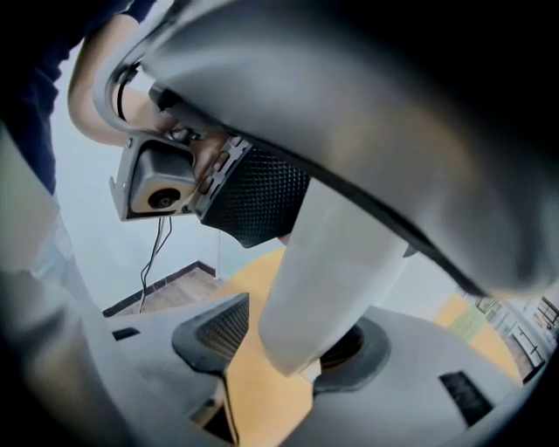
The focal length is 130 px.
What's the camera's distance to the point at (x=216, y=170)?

11.1 centimetres

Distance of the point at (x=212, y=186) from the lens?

11.4 centimetres

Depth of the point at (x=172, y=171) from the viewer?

8.6 centimetres

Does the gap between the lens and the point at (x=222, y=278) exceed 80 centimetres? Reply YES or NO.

YES

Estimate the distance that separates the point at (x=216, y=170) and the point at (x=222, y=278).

113.4 centimetres

